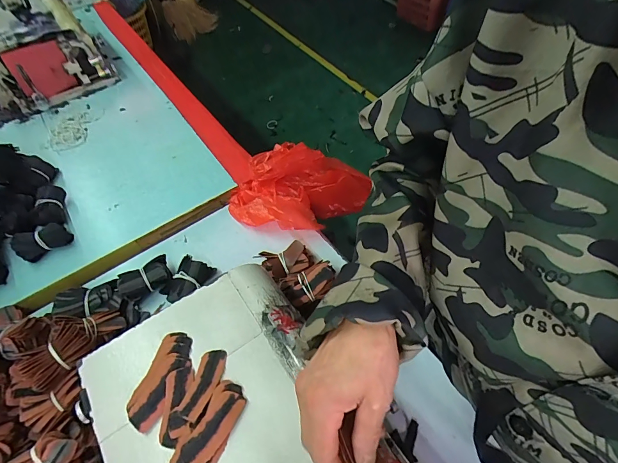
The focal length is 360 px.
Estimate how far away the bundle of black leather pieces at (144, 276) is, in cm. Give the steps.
Opposite edges: (118, 293), (169, 269)
Real span: about 8.8 cm
Apparent span = sqrt((169 - 118)^2 + (293 - 269)^2) = 56 px
Distance = focal length * real span / apparent span = 360 * 8.8 / 56 = 56.6 cm
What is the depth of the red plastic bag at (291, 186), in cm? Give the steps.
Opposite edges: (235, 189), (371, 189)
Real span: about 26.2 cm
Apparent span = 371 - 235 = 136 px
Distance = focal length * real span / apparent span = 360 * 26.2 / 136 = 69.4 cm
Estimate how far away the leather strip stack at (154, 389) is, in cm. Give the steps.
Opposite edges: (186, 334), (134, 427)
Real span: about 10.5 cm
Apparent span = sqrt((186 - 134)^2 + (427 - 334)^2) = 107 px
Distance = focal length * real span / apparent span = 360 * 10.5 / 107 = 35.3 cm
